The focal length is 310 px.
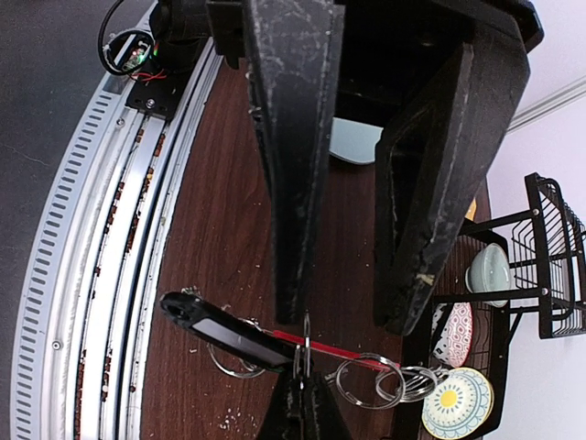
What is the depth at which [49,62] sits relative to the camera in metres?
0.299

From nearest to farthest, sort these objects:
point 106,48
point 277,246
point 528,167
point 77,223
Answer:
point 277,246
point 77,223
point 106,48
point 528,167

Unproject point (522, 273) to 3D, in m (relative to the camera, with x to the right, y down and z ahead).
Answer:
(0.482, 0.121, 0.539)

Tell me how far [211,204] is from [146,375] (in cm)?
21.7

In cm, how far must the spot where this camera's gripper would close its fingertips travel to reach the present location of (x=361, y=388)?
37.6

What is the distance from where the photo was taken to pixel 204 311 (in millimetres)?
71

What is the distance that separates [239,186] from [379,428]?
42.0cm

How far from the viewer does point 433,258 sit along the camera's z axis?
0.213 feet

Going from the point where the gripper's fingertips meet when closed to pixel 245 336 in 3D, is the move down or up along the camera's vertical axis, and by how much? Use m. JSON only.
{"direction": "up", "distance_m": 0.023}

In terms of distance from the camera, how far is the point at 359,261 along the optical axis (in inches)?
17.84

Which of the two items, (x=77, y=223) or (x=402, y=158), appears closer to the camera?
(x=402, y=158)

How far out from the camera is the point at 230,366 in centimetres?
33.1

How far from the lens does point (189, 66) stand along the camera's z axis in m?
0.384

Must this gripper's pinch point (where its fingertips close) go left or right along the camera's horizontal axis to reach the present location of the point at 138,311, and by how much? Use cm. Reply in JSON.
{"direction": "left", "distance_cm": 17.6}

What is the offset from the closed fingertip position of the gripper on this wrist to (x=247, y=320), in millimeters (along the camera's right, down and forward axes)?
(-61, 69, 265)

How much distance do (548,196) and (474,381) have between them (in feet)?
1.025

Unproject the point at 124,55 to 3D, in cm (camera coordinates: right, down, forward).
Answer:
(-25.1, -23.4, 36.1)

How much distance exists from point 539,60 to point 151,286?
32.73 inches

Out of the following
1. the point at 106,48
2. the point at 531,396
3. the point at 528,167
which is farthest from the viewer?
the point at 528,167

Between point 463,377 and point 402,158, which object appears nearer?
point 402,158

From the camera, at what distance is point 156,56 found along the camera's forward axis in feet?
1.187

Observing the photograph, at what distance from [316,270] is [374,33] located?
0.369 metres

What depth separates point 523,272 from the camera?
1.780 feet

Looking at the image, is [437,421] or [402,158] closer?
[402,158]

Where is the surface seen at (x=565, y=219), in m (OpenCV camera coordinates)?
(0.305, 0.003, 0.263)

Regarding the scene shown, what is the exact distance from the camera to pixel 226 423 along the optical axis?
30.8cm

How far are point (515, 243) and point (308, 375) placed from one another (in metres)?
0.737
